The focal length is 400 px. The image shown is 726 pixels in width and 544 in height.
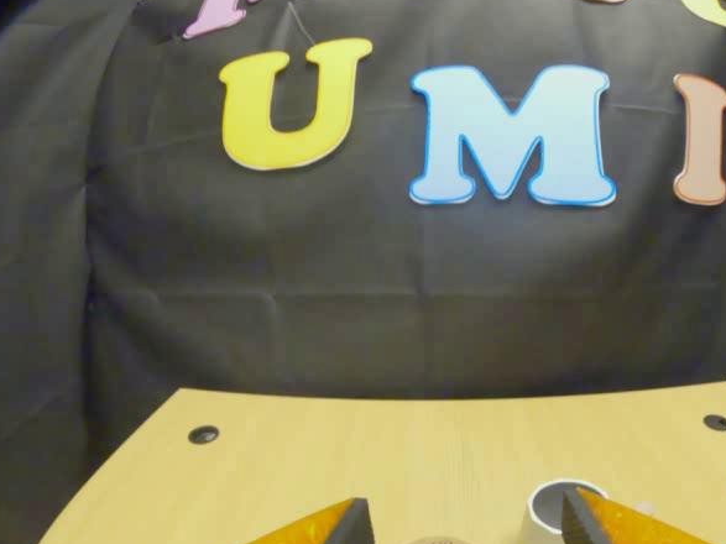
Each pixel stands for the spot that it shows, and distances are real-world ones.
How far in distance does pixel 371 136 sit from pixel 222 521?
0.72 m

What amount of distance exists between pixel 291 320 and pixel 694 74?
996mm

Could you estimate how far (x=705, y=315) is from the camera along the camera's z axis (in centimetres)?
56.2

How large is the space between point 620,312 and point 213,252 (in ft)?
2.75

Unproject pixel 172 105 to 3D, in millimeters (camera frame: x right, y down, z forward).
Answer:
(-465, -442, 771)

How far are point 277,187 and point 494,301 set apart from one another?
484 mm

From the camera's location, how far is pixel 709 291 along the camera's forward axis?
550mm

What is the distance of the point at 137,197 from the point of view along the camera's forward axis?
828 mm

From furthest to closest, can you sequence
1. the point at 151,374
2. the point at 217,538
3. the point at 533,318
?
the point at 151,374, the point at 533,318, the point at 217,538

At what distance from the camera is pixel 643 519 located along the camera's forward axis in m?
0.07

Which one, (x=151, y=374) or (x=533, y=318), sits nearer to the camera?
(x=533, y=318)

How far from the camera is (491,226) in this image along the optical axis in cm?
68.1

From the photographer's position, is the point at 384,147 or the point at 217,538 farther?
the point at 384,147

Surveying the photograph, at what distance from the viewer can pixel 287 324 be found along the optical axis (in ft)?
2.59

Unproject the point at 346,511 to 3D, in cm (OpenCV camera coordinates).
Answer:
(-1.1, 9.1, 11.3)

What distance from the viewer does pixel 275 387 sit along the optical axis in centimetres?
82.1

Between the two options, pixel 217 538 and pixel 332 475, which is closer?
pixel 217 538

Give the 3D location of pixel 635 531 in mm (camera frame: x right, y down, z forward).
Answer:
(71, 81, 67)

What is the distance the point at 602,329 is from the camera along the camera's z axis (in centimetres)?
65.4

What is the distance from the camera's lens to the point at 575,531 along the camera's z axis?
8.4cm

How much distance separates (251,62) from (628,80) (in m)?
0.73

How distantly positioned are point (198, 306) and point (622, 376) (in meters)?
0.93

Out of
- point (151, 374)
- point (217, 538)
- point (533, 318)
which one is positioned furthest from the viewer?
point (151, 374)
